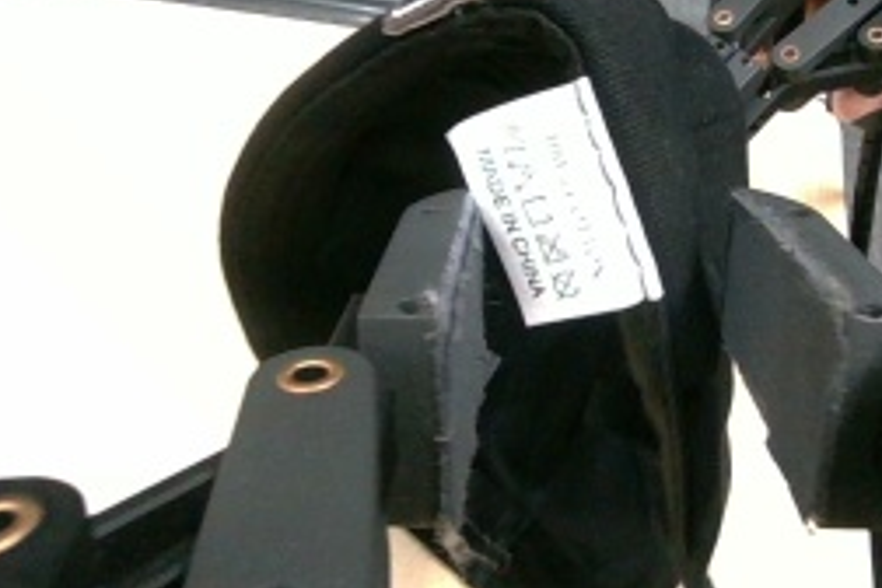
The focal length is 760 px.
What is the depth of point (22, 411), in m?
0.30
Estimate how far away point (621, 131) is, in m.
0.12
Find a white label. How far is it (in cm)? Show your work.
Pixel: (537, 152)
Edges: (516, 103), (594, 313)
Apparent span = √((594 - 516)² + (313 - 103)²) = 224 px
Actual span ≈ 3.2 cm
Depth = focal length × actual span / apparent span = 760 × 3.2 / 224 = 10.9 cm
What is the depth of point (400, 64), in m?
0.11
